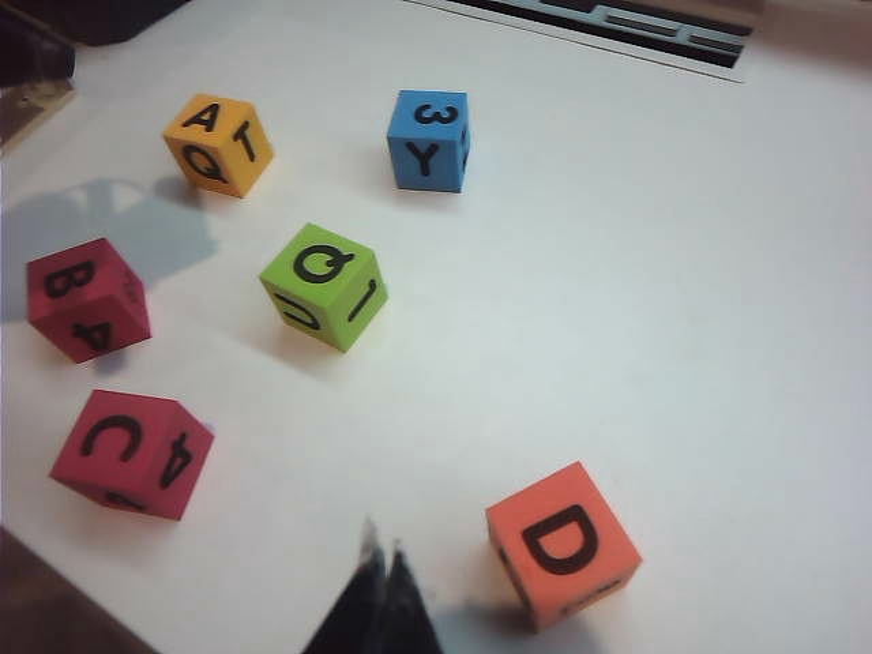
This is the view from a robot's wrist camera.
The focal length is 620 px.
Is the separation between the green cube and the tool tip below 7 inches?
[1] No [2] Yes
[1]
